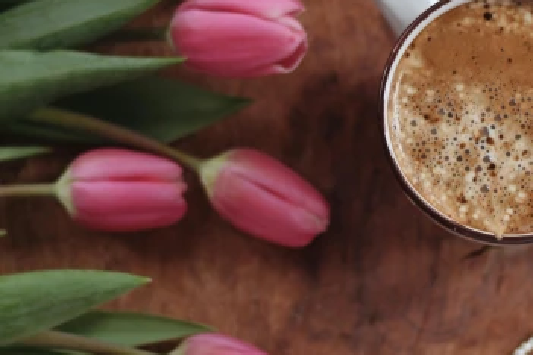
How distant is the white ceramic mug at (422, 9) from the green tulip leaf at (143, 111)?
Approximately 11.0 cm
